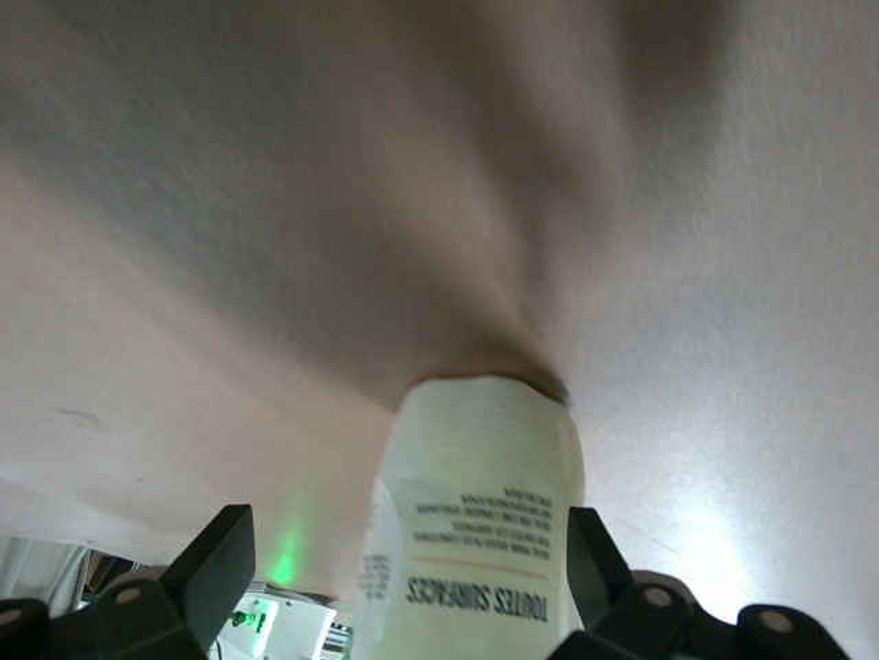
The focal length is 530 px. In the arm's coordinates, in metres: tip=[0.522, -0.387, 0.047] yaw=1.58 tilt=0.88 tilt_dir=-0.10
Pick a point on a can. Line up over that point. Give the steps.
Can: pixel (474, 523)
Going straight down, the gripper lands at: (430, 394)
Error right in the image ≈ 0.019 m
Error up in the image ≈ 0.014 m, ignoring height (the point only appears below the landing spot because of the viewpoint)
Image right, in the arm's axes = (cos(yaw), sin(yaw)) = (cos(1.58), sin(1.58)) = (-0.009, 1.000)
Image up, in the arm's axes = (-sin(yaw), cos(yaw)) = (-1.000, -0.009)
Move = error right · image right + error up · image up = 0.019 · (-0.009, 1.000) + 0.014 · (-1.000, -0.009) = (-0.014, 0.019) m
Goal = tip + move = (0.522, -0.387) + (-0.014, 0.019) = (0.508, -0.368) m
Length of the move = √((-0.014)² + 0.019²) = 0.024 m
Already lined up (within 0.02 m)? 0.024 ≥ 0.02, so no
